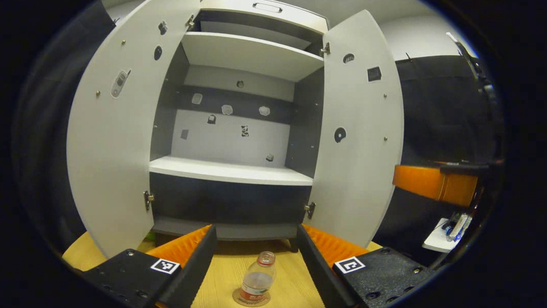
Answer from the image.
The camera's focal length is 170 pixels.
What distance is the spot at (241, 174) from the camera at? 0.434 m
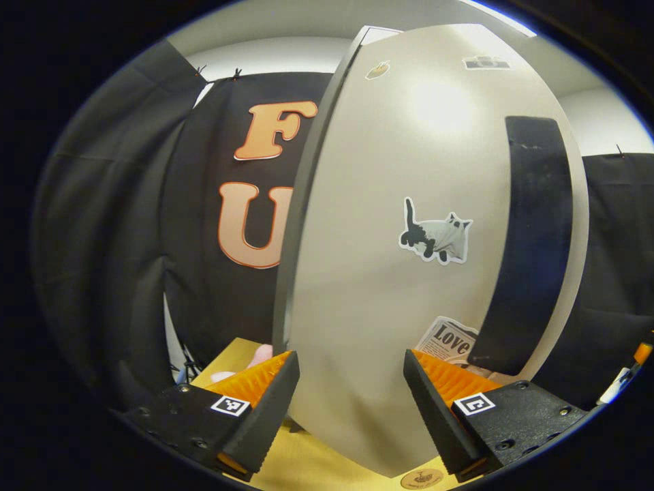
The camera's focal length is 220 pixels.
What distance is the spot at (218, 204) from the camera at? 0.686 m
